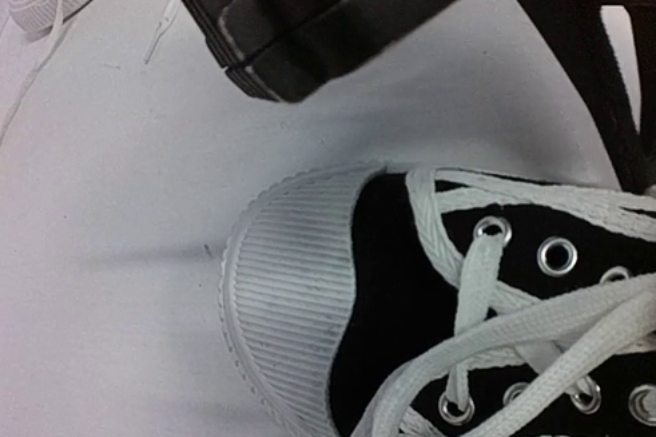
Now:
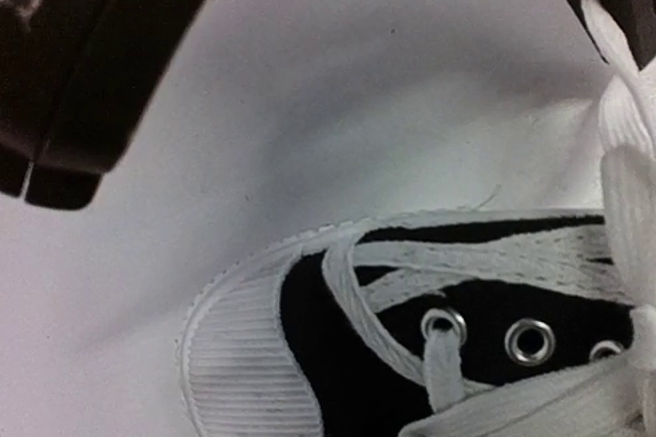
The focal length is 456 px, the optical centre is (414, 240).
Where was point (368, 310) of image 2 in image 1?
[436, 209]
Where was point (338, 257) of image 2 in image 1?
[422, 172]
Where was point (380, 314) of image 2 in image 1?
[444, 214]
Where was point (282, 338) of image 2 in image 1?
[349, 225]
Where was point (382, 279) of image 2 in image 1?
[456, 191]
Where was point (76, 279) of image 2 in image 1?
[126, 169]
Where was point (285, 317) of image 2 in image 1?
[357, 210]
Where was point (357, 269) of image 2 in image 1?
[437, 181]
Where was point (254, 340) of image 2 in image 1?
[323, 222]
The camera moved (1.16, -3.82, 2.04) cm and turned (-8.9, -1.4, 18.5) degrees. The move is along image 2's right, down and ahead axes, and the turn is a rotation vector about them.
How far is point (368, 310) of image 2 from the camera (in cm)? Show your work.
Same point in image 1: (436, 209)
Lens distortion: small
Without the rotation = (436, 209) rotated by (8.9, 1.4, -18.5) degrees = (425, 130)
Shift in y = 130 - 310 = -180 px
Pixels from centre = 130 - 240 = -110 px
Depth = (focal length × move down - pixels from centre × move ahead) / shift = (456 × (-3.82) - (-110) × 2.04) / (-180) = (-1741.92 - (-224.4)) / (-180) = -1517.52 / (-180) = 8.4 cm
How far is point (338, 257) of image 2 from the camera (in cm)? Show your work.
Same point in image 1: (422, 172)
Lens distortion: small
Without the rotation = (422, 172) rotated by (8.9, 1.4, -18.5) degrees = (399, 98)
Shift in y = 98 - 257 = -159 px
Pixels from centre = 98 - 240 = -142 px
Depth = (focal length × move down - pixels from centre × move ahead) / shift = (456 × (-3.82) - (-142) × 2.04) / (-159) = (-1741.92 - (-289.68)) / (-159) = -1452.24 / (-159) = 9.1 cm
